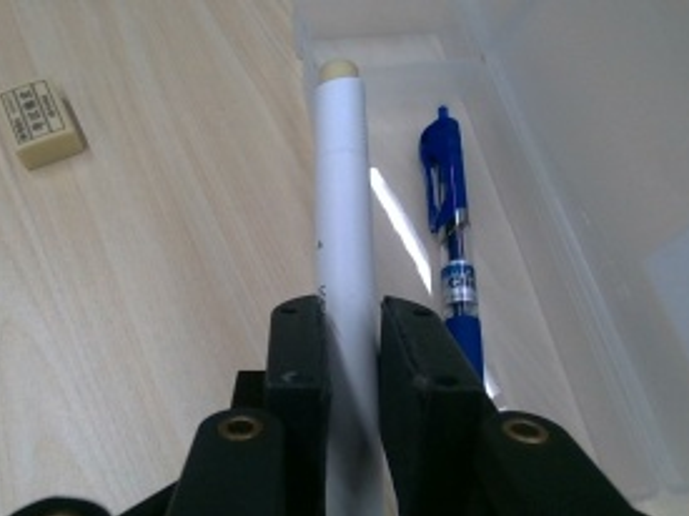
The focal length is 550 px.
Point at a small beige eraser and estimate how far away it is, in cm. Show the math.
Location: (41, 121)
Edge pixels: (26, 82), (56, 162)
Apparent size = √((56 − 26)² + (162 − 82)²) = 85 px
True size ≈ 3.4 cm
Distance from the camera = focal length × true size / apparent size = 550 × 3.4 / 85 = 22.0 cm
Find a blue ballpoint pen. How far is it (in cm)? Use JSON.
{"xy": [447, 211], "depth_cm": 19.7}
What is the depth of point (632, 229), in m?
0.16
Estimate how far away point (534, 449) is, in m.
0.06
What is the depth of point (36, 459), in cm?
16.3
